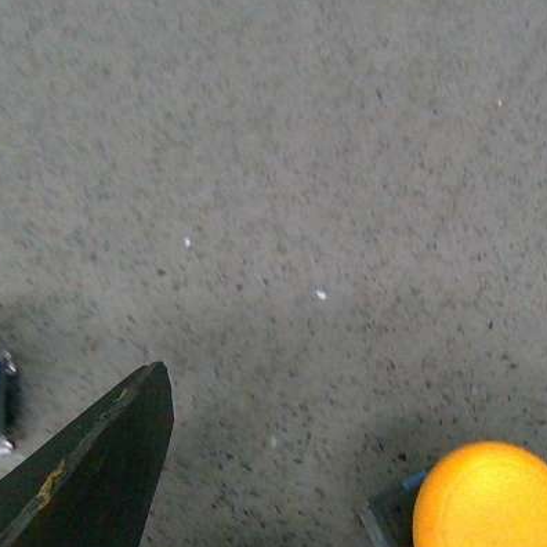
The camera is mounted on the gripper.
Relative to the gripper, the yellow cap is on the right.
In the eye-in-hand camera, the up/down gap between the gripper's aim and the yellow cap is 1.1 in down.
